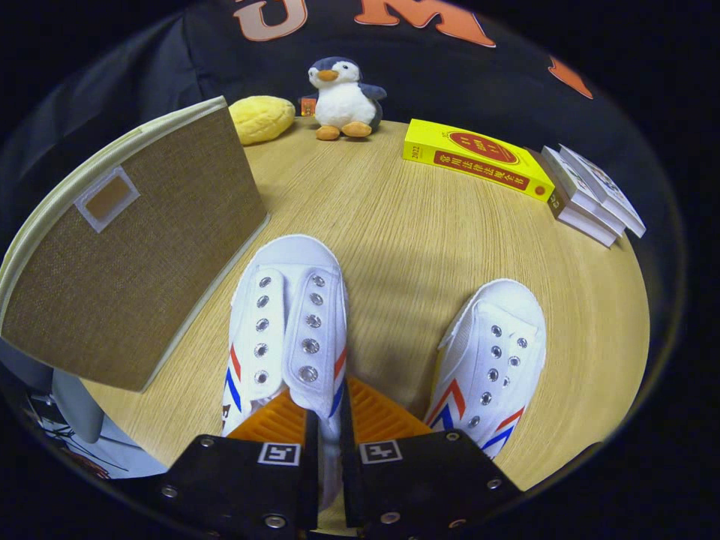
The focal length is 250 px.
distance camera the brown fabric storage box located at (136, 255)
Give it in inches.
4.4in
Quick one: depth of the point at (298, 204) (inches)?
11.1in
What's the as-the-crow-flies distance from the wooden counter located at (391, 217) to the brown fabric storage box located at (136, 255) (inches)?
9.6in
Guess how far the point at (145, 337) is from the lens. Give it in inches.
5.2in
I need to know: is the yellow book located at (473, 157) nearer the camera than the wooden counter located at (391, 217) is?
no
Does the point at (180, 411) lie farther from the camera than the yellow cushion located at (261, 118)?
no
